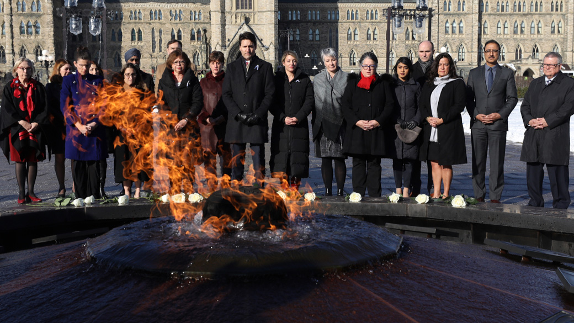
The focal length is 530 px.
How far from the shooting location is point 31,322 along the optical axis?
249 cm

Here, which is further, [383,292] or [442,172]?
[442,172]

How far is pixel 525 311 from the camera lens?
104 inches

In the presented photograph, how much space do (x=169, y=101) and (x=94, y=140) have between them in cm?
92

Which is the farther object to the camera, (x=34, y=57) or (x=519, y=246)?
(x=34, y=57)

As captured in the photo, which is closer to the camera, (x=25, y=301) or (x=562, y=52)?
(x=25, y=301)

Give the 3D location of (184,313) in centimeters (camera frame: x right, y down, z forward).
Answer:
(-49, 73, 252)

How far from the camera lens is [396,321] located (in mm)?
2494

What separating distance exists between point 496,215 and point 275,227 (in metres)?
1.68

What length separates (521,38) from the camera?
6431cm

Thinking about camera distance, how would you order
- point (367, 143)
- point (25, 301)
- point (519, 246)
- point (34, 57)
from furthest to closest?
point (34, 57)
point (367, 143)
point (519, 246)
point (25, 301)

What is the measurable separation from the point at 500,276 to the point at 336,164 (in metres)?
2.89

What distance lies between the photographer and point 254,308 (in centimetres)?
257

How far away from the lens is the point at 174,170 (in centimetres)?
573

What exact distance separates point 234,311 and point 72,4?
66.5 ft

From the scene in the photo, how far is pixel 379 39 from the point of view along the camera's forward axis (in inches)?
2522

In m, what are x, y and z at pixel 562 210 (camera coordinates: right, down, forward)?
(2.08, 0.37, 3.97)

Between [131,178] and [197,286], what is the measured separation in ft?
11.8

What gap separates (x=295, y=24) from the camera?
210 feet

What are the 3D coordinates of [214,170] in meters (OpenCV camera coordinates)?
(-0.85, 0.11, 6.13)

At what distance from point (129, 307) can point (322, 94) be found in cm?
384

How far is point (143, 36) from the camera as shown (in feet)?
205

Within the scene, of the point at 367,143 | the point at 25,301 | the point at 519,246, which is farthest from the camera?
the point at 367,143
